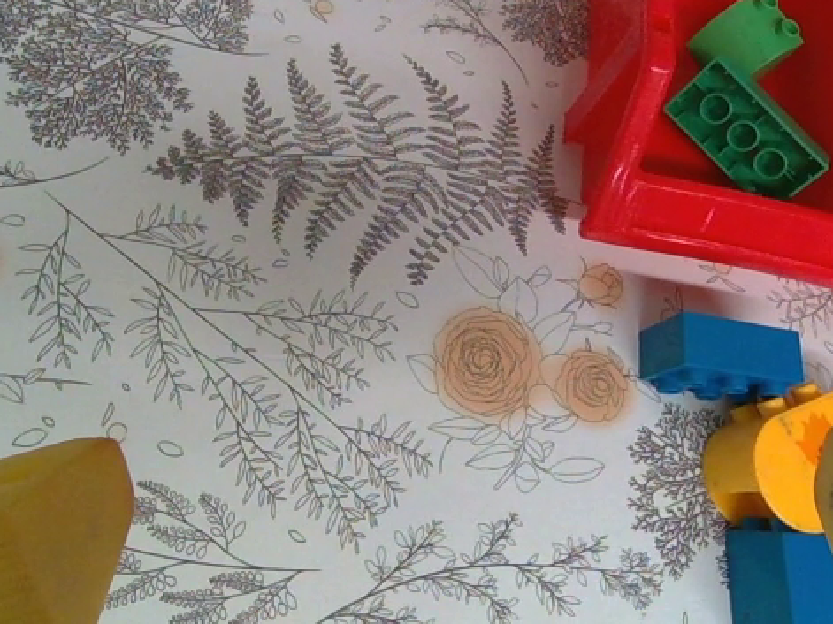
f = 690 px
<question>Is the measured width of the green lego at [722, 108] below 2 centimeters?</question>
<answer>No</answer>
<question>which way must the blue lego at [713, 356] travel sideways to end up centred in the photo?</question>
<answer>Left</answer>
